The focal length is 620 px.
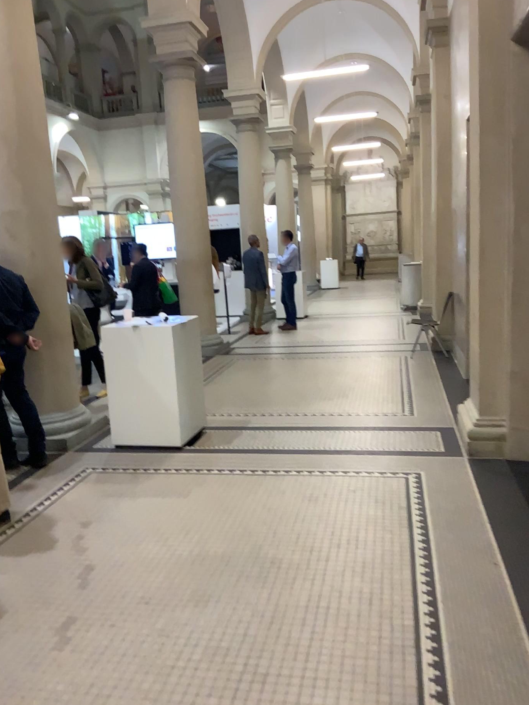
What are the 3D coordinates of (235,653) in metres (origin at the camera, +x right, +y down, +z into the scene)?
(-0.11, 1.15, 2.36)

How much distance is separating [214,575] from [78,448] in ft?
8.01

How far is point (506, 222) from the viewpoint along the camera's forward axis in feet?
13.1

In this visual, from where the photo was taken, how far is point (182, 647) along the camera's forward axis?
241cm

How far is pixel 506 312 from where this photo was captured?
161 inches

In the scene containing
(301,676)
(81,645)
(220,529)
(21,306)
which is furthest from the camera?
(21,306)

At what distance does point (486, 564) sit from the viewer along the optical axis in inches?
113

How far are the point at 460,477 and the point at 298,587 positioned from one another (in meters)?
1.60

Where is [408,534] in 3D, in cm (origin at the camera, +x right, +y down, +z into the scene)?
(75, 96, 322)

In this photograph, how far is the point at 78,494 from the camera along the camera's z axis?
4.09m

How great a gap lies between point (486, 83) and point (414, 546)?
2.91 meters

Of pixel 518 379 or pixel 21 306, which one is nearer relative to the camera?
pixel 518 379

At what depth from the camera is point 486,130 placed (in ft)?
13.1

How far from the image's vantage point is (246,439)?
4.96m

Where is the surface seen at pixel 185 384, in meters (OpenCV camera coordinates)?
(-0.64, 0.26, 5.00)

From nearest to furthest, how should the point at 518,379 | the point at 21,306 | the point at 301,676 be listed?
the point at 301,676 < the point at 518,379 < the point at 21,306

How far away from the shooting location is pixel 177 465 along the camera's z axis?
179 inches

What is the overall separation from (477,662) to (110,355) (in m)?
3.51

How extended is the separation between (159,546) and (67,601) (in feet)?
1.93

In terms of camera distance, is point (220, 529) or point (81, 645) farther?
point (220, 529)

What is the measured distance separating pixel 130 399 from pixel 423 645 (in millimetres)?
3143

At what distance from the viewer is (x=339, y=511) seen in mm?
3557

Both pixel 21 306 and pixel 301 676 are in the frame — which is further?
pixel 21 306
